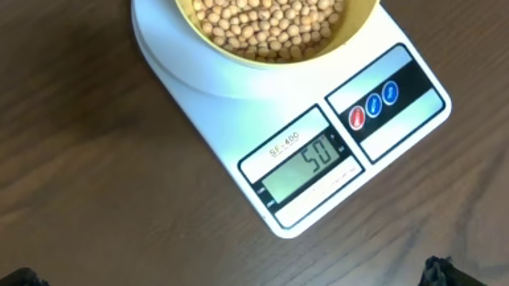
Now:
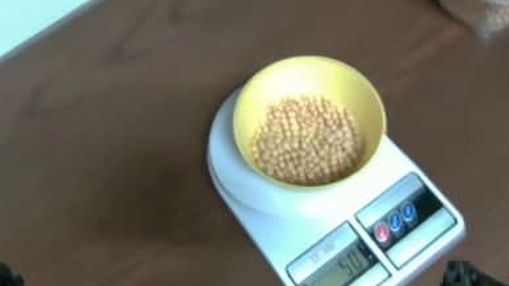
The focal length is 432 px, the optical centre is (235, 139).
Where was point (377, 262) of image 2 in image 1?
[349, 155]
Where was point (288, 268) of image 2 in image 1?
[242, 164]
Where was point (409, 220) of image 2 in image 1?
[390, 104]
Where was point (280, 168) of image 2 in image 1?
[235, 35]
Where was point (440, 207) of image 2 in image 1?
[429, 88]
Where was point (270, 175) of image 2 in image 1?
[220, 45]
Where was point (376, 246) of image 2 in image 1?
[349, 136]
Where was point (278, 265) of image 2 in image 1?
[228, 160]
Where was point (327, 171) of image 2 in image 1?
[297, 41]
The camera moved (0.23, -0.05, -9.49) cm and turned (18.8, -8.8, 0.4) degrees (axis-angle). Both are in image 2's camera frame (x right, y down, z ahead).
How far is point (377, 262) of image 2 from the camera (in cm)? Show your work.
In image 1: (349, 155)
Lens distortion: small
Corrected for the turn = (349, 155) rotated by (-18.8, 8.8, -0.4) degrees = (436, 309)
Parallax in x = 436 − 377 = 59 px
Pixels from centre = 436 − 235 = 201 px
Depth = (focal length × move right − pixels from centre × move ahead) / parallax = (432 × 0.23 − 201 × (-9.49)) / 59 = (99.36 − (-1907.49)) / 59 = 2006.85 / 59 = 34.0 cm
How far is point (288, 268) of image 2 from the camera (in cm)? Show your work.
In image 1: (242, 164)
Lens distortion: small
Corrected for the turn = (242, 164) rotated by (-18.8, 8.8, -0.4) degrees = (314, 316)
Parallax in y = 316 − 268 = 48 px
Pixels from centre = 316 − 139 = 177 px
Depth = (focal length × move down − pixels from centre × move ahead) / parallax = (432 × (-0.05) − 177 × (-9.49)) / 48 = (-21.6 − (-1679.73)) / 48 = 1658.13 / 48 = 34.5 cm
